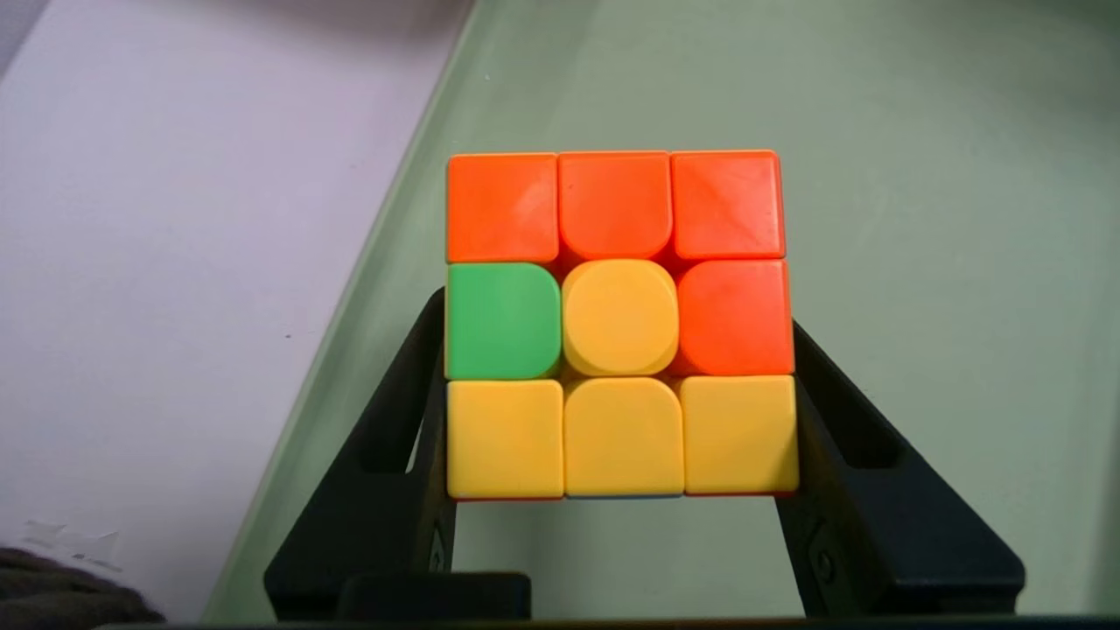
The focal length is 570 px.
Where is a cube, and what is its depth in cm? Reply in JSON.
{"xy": [503, 294], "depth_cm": 9.9}
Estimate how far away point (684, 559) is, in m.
0.181
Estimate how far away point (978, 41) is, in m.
0.219
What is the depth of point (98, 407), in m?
0.195
